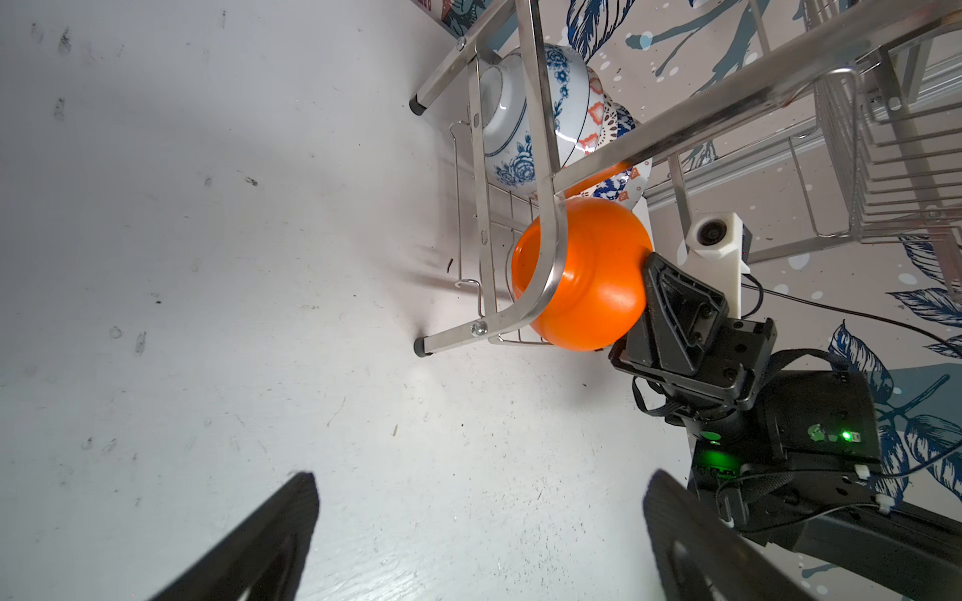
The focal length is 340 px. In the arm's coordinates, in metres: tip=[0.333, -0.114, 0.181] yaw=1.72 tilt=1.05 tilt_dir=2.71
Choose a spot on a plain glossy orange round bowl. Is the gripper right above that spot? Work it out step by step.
Plain glossy orange round bowl: at (592, 311)
Where the gripper would land: (286, 453)
Offset right in the picture ≈ 0.127 m
Offset up in the picture ≈ 0.079 m
Picture right, in the arm's axes = (cos(yaw), sin(yaw)) = (cos(1.72), sin(1.72)) = (-0.149, 0.989)
Picture up, in the arm's axes = (-sin(yaw), cos(yaw)) = (-0.989, -0.149)
Move = offset right · picture right + offset up · picture up = 0.127 · (-0.149, 0.989) + 0.079 · (-0.989, -0.149) = (-0.097, 0.114) m
New position = tip + move = (0.333, -0.114) + (-0.097, 0.114) = (0.236, 0.000) m
Length of the move = √((-0.097)² + 0.114²) = 0.150 m
Lined up (within 0.02 m)? 0.150 ≥ 0.02, so no
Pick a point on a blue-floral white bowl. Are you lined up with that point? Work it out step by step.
Blue-floral white bowl: at (509, 159)
Where the gripper would land: (286, 453)
Offset right in the picture ≈ 0.099 m
Offset up in the picture ≈ 0.201 m
Picture right, in the arm's axes = (cos(yaw), sin(yaw)) = (cos(1.72), sin(1.72)) = (-0.149, 0.989)
Picture up, in the arm's axes = (-sin(yaw), cos(yaw)) = (-0.989, -0.149)
Move = offset right · picture right + offset up · picture up = 0.099 · (-0.149, 0.989) + 0.201 · (-0.989, -0.149) = (-0.214, 0.068) m
New position = tip + move = (0.333, -0.114) + (-0.214, 0.068) = (0.119, -0.046) m
Length of the move = √((-0.214)² + 0.068²) = 0.225 m
Lined up (within 0.02 m)? 0.225 ≥ 0.02, so no
